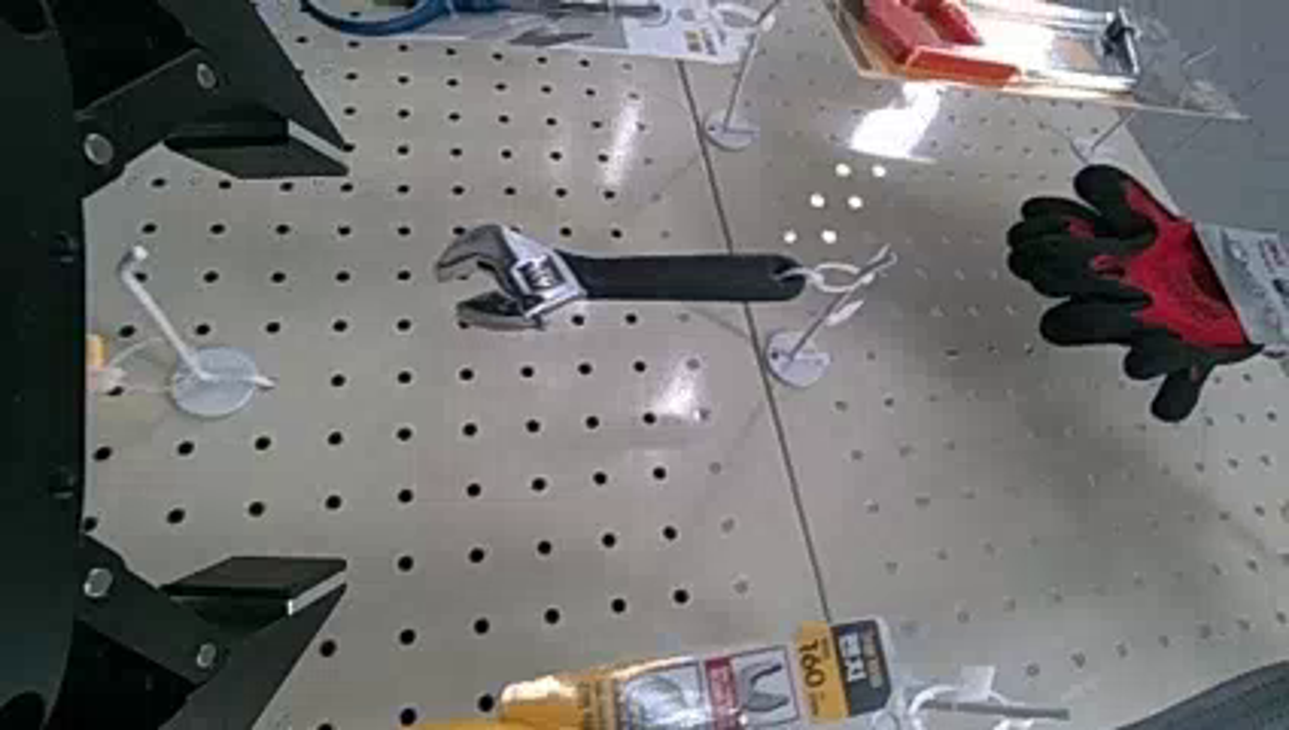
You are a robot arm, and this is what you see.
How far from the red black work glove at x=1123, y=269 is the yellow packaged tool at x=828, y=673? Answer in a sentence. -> In the real scene, the yellow packaged tool at x=828, y=673 and the red black work glove at x=1123, y=269 are separated by 0.262 m, point to point.
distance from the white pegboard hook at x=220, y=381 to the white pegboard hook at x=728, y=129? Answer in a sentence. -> Measured point to point, the white pegboard hook at x=220, y=381 and the white pegboard hook at x=728, y=129 are 0.331 m apart.
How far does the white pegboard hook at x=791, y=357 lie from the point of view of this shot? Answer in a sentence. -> The white pegboard hook at x=791, y=357 has a depth from the camera of 0.362 m.
